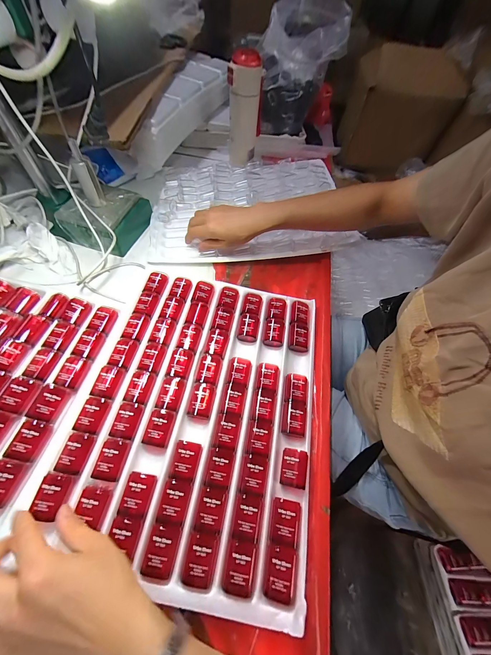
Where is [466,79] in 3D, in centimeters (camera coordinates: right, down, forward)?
(95.0, -106.4, 106.6)

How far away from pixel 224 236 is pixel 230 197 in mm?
177

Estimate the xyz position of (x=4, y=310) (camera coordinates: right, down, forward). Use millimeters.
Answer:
(-352, -24, 362)

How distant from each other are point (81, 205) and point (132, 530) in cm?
47.8

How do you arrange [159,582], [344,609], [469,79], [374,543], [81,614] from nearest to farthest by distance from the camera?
1. [81,614]
2. [159,582]
3. [344,609]
4. [374,543]
5. [469,79]

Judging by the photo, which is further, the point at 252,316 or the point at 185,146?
the point at 185,146

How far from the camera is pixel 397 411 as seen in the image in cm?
31.8

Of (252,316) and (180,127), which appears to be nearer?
(252,316)

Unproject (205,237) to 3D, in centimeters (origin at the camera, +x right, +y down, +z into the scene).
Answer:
(-6.9, -15.6, 43.1)

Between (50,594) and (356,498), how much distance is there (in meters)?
0.380

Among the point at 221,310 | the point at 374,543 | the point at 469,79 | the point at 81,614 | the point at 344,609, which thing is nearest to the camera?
the point at 81,614

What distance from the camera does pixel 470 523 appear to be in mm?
197

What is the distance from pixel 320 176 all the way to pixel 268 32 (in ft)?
1.066

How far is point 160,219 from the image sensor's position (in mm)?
501

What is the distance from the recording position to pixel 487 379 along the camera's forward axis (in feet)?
0.625

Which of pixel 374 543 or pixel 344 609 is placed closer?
pixel 344 609

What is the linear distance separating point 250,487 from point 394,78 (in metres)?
1.567

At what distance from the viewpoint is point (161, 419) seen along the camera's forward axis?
306mm

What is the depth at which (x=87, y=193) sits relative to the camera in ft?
1.444

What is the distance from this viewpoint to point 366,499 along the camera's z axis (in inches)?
14.60

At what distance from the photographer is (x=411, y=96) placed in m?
1.075

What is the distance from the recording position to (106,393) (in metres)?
0.320

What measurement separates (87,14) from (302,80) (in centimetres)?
57.5
